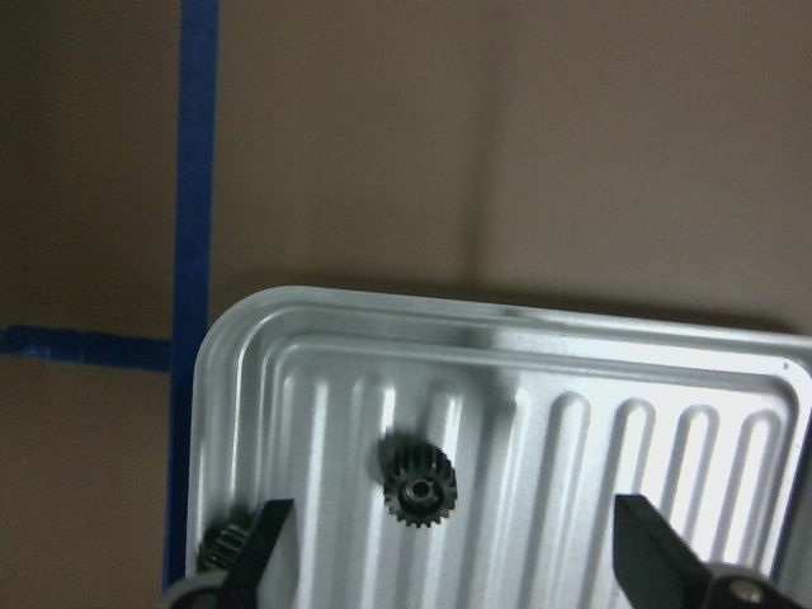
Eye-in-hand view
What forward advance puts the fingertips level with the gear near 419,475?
Roughly 12 millimeters ahead of the tips.
